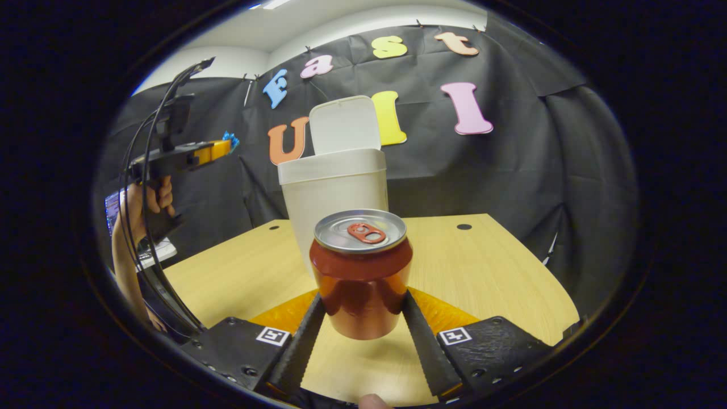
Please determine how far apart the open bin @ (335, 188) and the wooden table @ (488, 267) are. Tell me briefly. ~15.0 inches
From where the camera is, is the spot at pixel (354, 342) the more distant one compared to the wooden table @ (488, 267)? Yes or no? no
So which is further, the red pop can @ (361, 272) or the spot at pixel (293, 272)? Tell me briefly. Looks like the spot at pixel (293, 272).
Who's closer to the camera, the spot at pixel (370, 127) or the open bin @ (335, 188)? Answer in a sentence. The open bin @ (335, 188) is closer.
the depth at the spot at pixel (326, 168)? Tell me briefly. Around 11.6 inches.
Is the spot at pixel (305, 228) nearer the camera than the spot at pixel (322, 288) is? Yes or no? no
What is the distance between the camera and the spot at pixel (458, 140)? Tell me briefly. Estimated at 23.3 inches.
